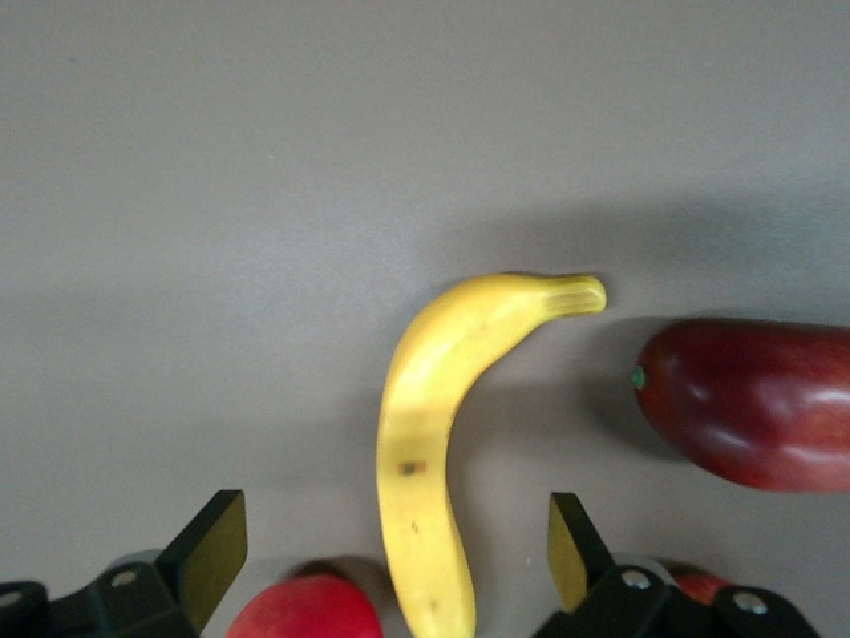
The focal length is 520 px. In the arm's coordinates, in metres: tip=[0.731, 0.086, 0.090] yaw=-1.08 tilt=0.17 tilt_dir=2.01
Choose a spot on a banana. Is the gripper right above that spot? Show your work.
Banana: pixel (425, 465)
Going straight down, the gripper lands at: (427, 460)
Error right in the picture ≈ -0.001 m
Error up in the picture ≈ -0.003 m
Picture right, in the arm's axes = (cos(yaw), sin(yaw)) = (cos(-1.08), sin(-1.08)) = (0.471, -0.882)
Picture up, in the arm's axes = (-sin(yaw), cos(yaw)) = (0.882, 0.471)
Move = error right × picture right + error up × picture up = -0.001 × (0.471, -0.882) + (-0.003) × (0.882, 0.471) = (-0.003, -0.001) m
Target = tip + move = (0.731, 0.086) + (-0.003, -0.001) = (0.728, 0.085) m
Distance to move = √((-0.003)² + (-0.001)²) = 0.003 m
Lined up (within 0.02 m)? 0.003 < 0.02, so yes
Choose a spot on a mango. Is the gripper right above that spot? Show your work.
Mango: pixel (757, 406)
Going straight down, the gripper lands at: (427, 460)
Error right in the picture ≈ 0.120 m
Error up in the picture ≈ 0.030 m
Picture right, in the arm's axes = (cos(yaw), sin(yaw)) = (cos(-1.08), sin(-1.08)) = (0.471, -0.882)
Picture up, in the arm's axes = (-sin(yaw), cos(yaw)) = (0.882, 0.471)
Move = error right × picture right + error up × picture up = 0.120 × (0.471, -0.882) + 0.030 × (0.882, 0.471) = (0.083, -0.092) m
Target = tip + move = (0.731, 0.086) + (0.083, -0.092) = (0.814, -0.006) m
Distance to move = √(0.083² + (-0.092)²) = 0.124 m
Lined up (within 0.02 m)? 0.124 ≥ 0.02, so no
